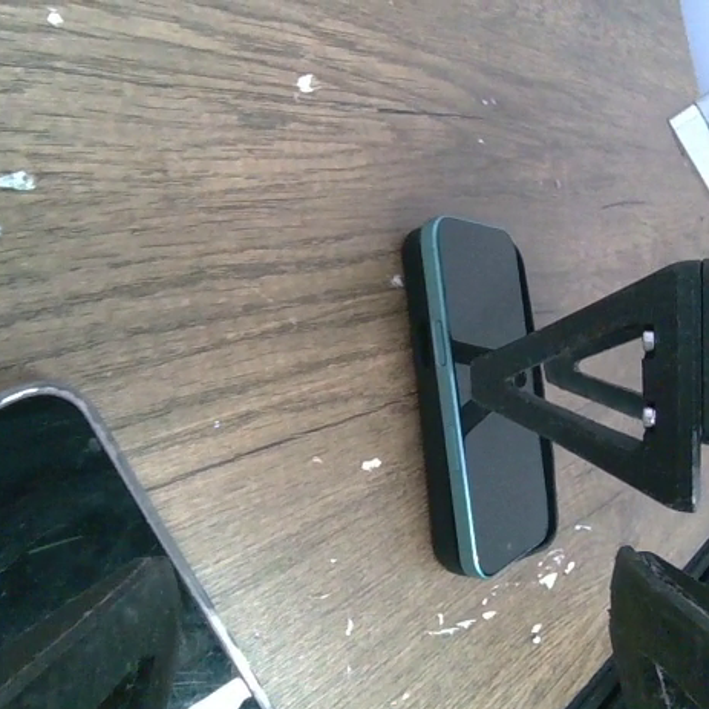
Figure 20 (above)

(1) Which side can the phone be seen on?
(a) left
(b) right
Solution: b
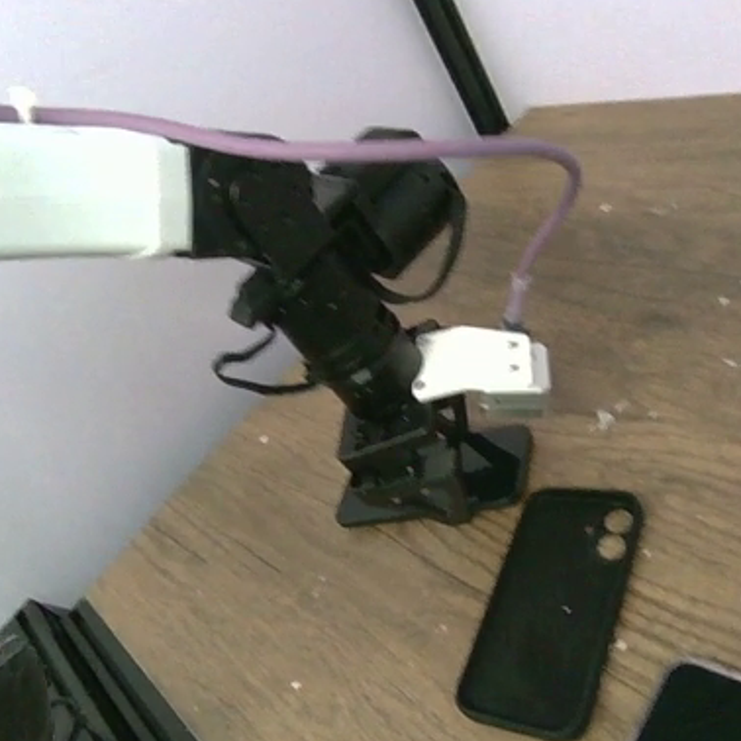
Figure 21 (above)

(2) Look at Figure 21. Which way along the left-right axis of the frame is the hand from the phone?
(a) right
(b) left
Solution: b
